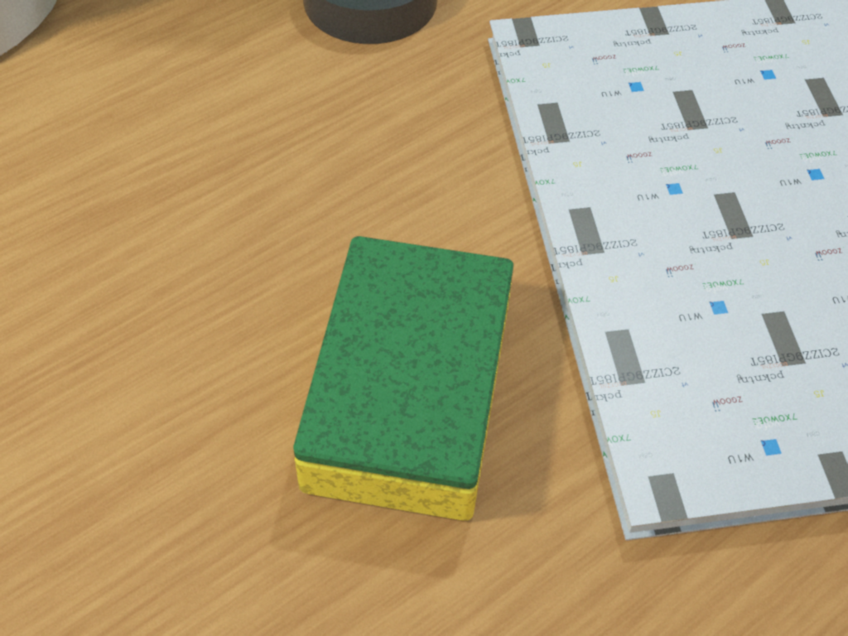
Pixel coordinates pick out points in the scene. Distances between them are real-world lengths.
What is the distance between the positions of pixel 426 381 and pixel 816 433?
13.3 cm

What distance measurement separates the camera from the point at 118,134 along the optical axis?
471mm

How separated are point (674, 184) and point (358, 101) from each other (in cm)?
13.9

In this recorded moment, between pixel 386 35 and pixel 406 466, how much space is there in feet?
0.76

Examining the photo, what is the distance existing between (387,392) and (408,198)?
0.11 m

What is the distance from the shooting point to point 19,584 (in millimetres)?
356

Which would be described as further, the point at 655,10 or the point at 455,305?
the point at 655,10

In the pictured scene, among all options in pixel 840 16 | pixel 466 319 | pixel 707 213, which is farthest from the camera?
pixel 840 16

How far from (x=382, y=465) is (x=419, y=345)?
0.05 metres

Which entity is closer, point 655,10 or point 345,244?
point 345,244

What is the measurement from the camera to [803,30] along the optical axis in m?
0.50

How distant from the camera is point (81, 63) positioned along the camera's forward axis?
495mm

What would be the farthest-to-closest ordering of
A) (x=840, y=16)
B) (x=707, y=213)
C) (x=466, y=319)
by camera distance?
(x=840, y=16), (x=707, y=213), (x=466, y=319)

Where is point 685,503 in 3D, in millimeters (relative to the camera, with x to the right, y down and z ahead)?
(84, 60, 364)

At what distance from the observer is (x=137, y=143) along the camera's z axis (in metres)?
0.47

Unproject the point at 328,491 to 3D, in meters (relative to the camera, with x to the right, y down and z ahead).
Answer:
(-0.031, 0.057, 0.370)

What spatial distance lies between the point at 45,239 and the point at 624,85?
9.62 inches

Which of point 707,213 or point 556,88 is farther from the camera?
point 556,88

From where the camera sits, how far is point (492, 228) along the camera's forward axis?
0.45 meters

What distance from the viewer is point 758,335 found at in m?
0.40

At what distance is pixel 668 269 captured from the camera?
42.0cm

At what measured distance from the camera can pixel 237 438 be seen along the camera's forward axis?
1.273ft

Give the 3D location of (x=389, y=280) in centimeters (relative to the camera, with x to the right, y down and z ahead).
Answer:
(-1.2, -1.3, 39.2)
